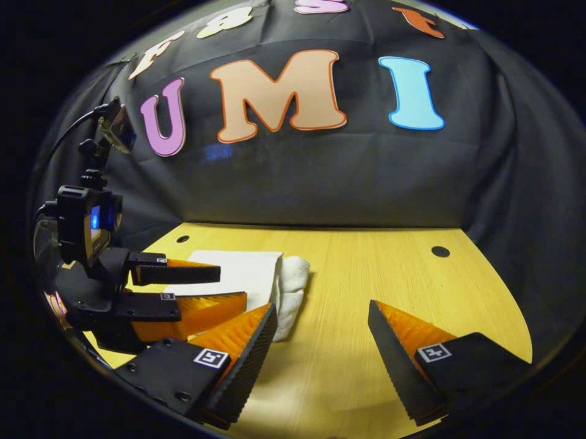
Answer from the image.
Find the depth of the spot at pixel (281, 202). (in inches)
It's about 24.1 inches away.

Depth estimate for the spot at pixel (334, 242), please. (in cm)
Roughly 54.7 centimetres.

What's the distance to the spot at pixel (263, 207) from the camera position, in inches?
The camera is 25.2 inches from the spot at pixel (263, 207).

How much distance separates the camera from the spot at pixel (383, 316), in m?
Maybe 0.109 metres.

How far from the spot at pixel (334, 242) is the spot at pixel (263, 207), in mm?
It comes to 266 millimetres.

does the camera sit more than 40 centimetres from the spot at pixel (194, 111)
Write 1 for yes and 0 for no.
1

